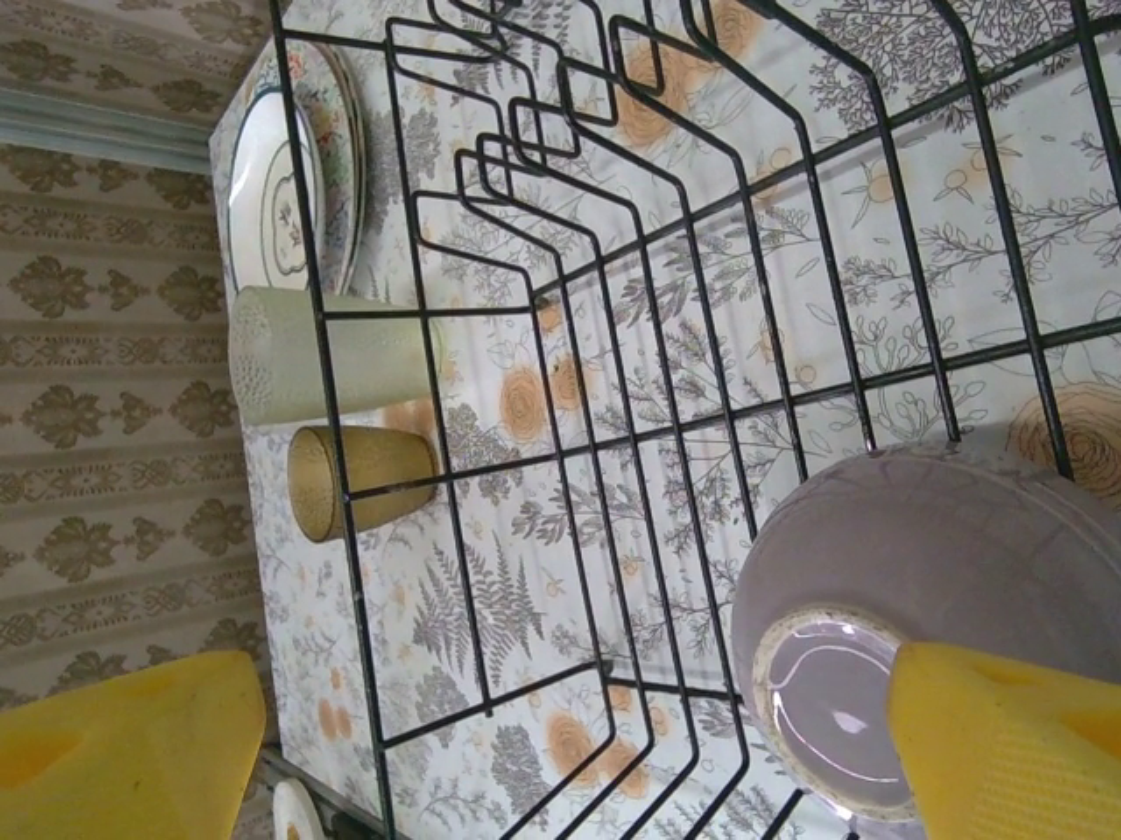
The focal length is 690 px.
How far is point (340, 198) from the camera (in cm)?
50.5
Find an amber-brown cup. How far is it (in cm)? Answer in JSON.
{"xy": [382, 455], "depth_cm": 42.6}
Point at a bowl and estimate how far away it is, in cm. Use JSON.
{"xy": [955, 543], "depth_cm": 15.8}
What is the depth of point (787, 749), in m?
0.174
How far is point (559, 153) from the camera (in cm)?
29.3
